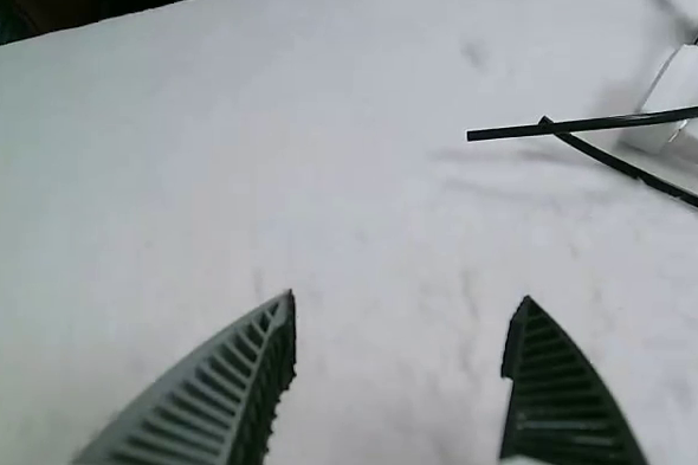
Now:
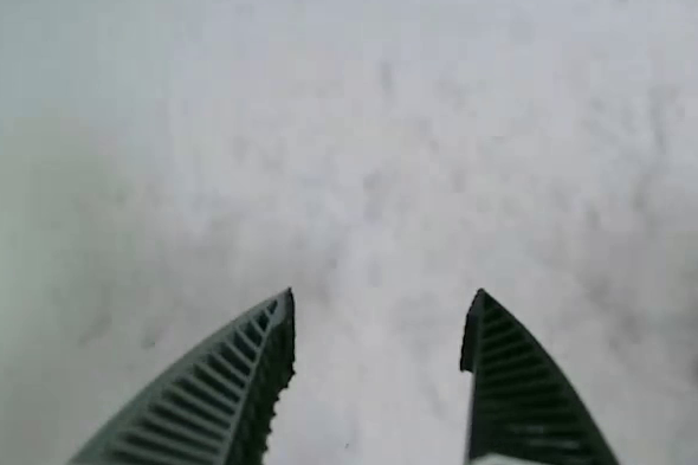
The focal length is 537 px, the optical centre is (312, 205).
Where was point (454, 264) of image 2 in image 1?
[328, 436]
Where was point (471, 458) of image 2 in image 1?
on the gripper
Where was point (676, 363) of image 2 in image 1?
out of view
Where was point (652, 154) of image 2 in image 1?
[469, 316]
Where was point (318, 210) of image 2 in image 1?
hidden
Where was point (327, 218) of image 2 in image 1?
hidden
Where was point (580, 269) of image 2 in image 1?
[430, 424]
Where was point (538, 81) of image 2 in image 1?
[374, 269]
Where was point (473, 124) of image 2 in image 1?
[329, 310]
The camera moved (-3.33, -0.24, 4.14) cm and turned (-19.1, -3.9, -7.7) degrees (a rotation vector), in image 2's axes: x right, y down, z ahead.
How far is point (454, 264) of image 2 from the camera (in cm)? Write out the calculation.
Same point in image 1: (328, 436)
Lens distortion: small
Without the rotation = (328, 436) rotated by (19.1, 3.9, 7.7) degrees = (345, 247)
Parallax in x = 345 - 454 = -109 px
Pixels from centre = 345 - 312 = 33 px
Depth = (focal length × move right - pixels from centre × move ahead) / parallax = (537 × (-3.33) - 33 × 4.14) / (-109) = (-1788.21 - 136.62) / (-109) = -1924.83 / (-109) = 17.7 cm
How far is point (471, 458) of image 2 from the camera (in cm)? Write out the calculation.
Same point in image 1: it moves with the camera, so can't triangulate
Depth by eye ≈ 8.0 cm
